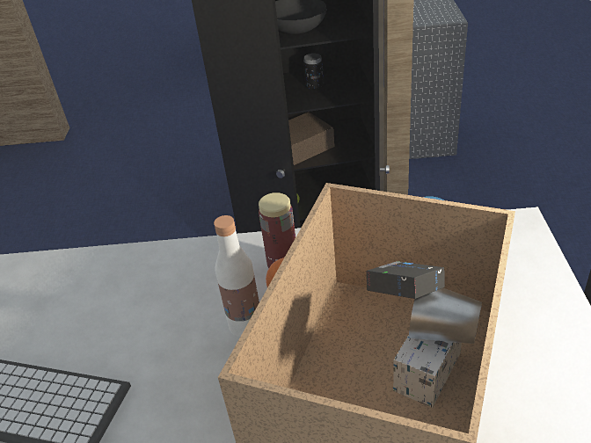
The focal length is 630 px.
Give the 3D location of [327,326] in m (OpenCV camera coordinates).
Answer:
(0.055, 0.180, 1.068)

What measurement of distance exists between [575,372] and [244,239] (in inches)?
25.85

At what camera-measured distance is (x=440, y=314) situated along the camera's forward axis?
0.871 metres

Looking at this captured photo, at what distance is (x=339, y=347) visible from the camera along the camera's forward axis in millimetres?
1031

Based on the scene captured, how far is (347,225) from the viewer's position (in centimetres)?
105.1

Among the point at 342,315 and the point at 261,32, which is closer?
the point at 342,315

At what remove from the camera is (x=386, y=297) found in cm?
110.7

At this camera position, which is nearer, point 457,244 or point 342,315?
point 457,244

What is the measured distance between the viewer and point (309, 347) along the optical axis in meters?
1.037

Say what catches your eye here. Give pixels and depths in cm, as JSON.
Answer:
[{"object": "keyboard", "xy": [20, 400], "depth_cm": 99.5}, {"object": "bottle", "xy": [235, 277], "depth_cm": 98.4}, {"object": "jar", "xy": [276, 226], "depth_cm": 110.4}, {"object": "box", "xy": [405, 279], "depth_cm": 83.1}]

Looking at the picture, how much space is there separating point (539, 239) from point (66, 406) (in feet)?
2.907

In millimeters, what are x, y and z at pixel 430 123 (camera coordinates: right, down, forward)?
(615, -446, 2821)

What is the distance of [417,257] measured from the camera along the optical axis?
104.1 centimetres

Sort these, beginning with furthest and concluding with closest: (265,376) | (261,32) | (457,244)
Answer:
(261,32), (457,244), (265,376)

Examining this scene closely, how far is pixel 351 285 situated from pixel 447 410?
0.301 metres

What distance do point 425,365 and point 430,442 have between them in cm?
22.9

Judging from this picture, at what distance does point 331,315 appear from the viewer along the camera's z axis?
1086 millimetres

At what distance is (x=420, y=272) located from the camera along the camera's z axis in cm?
85.0
